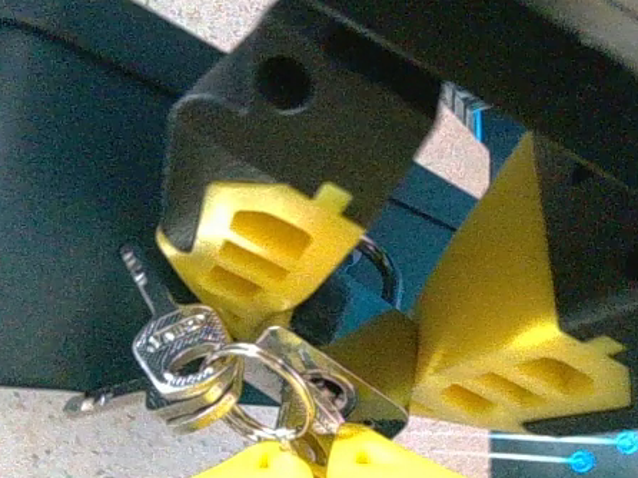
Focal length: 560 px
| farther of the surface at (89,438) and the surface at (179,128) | the surface at (89,438) |
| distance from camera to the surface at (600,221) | 70 mm |
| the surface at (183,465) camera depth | 287 mm |
